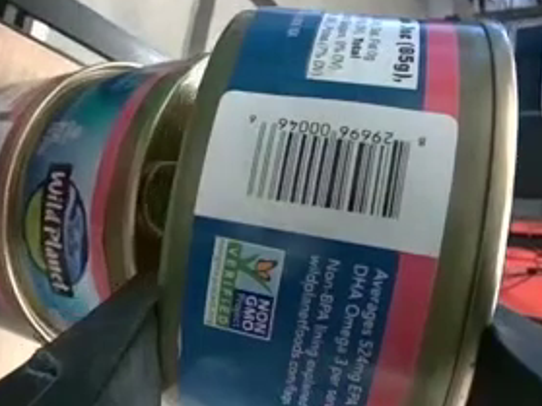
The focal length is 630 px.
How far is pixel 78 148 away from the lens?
13.8cm

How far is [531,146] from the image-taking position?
4841mm

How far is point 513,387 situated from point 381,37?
5.4cm

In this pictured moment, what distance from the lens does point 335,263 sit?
0.087 meters

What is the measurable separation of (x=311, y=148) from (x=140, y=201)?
48mm

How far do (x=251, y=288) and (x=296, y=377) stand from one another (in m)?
0.015

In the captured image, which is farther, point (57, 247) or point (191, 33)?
point (191, 33)

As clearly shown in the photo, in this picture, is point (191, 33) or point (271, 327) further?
point (191, 33)

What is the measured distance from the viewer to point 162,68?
14.6cm

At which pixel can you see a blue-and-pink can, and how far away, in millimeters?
(340, 230), 87 millimeters

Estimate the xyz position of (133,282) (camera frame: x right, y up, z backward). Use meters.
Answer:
(-0.022, -0.012, -0.098)

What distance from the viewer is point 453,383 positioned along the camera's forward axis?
0.281 ft

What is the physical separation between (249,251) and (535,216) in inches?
112.37

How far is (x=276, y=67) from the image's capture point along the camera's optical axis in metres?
0.096

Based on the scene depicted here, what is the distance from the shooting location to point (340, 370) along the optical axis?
0.293 ft

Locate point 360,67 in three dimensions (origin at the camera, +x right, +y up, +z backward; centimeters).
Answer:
(1.3, 2.0, -9.5)

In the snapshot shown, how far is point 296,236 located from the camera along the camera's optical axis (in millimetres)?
88
